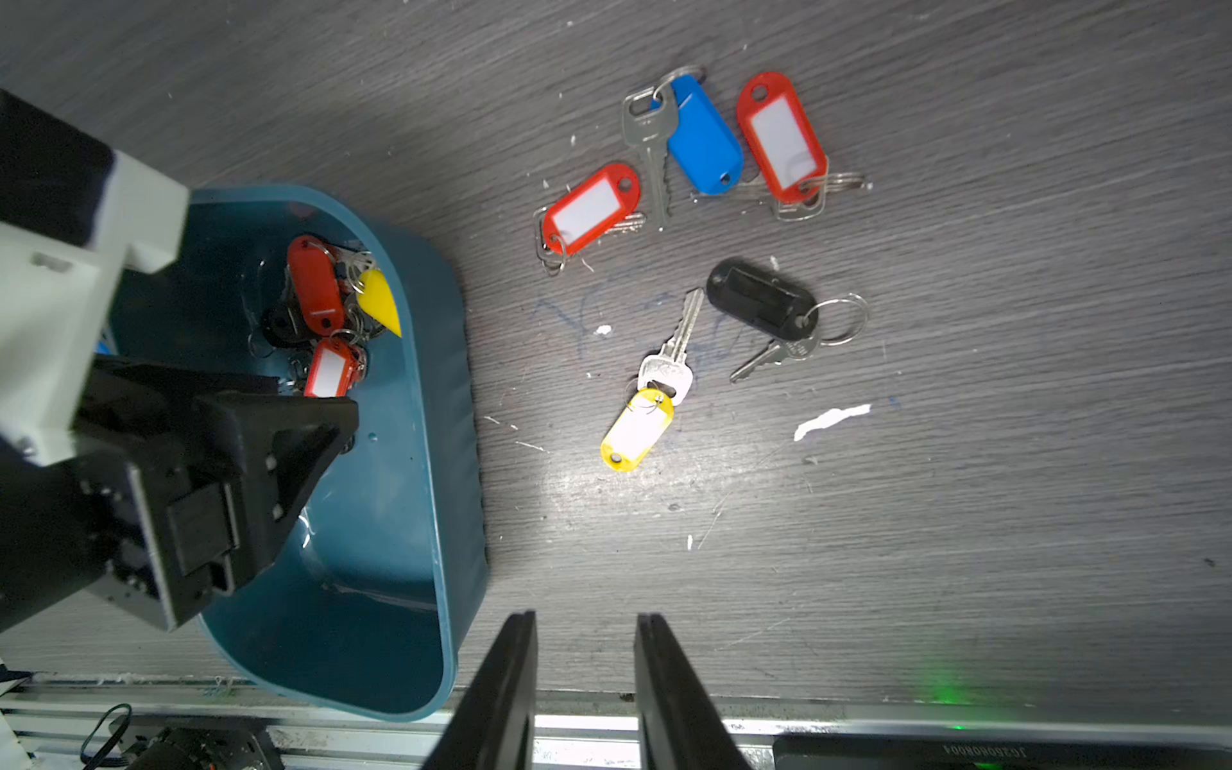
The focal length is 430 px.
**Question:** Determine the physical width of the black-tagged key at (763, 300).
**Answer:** about 0.023 meters

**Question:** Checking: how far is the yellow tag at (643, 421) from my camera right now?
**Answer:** about 0.216 meters

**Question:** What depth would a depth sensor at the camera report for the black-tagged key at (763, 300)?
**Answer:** about 0.189 meters

